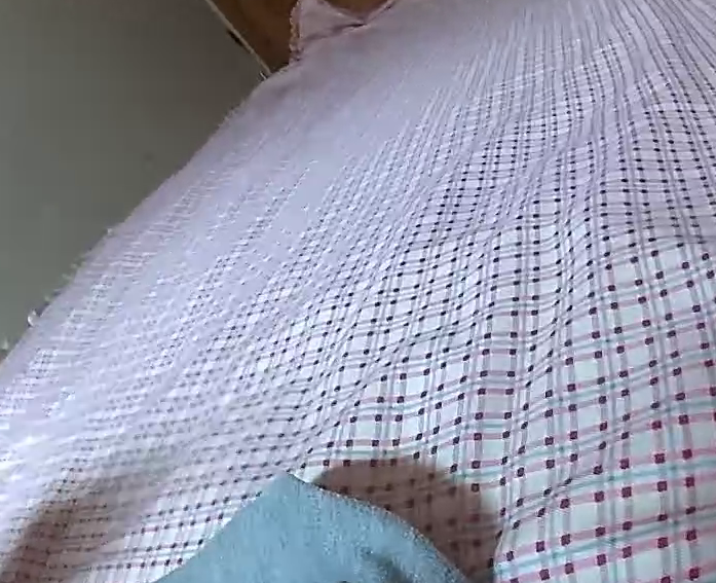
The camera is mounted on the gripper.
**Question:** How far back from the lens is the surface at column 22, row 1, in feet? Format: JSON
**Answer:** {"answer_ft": 7.6}

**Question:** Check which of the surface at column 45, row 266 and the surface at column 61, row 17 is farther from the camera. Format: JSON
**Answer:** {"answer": "surface at column 61, row 17"}

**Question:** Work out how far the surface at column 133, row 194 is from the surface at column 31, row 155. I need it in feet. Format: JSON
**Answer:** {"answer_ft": 1.6}

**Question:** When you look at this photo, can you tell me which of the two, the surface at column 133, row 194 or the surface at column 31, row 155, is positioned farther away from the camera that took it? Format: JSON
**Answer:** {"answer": "surface at column 133, row 194"}

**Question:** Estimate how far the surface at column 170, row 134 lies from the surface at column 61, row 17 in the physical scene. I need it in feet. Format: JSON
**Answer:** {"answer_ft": 2.6}

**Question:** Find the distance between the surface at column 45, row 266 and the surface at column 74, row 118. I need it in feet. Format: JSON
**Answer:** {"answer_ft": 2.3}

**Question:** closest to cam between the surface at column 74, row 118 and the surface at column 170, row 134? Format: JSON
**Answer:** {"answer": "surface at column 74, row 118"}

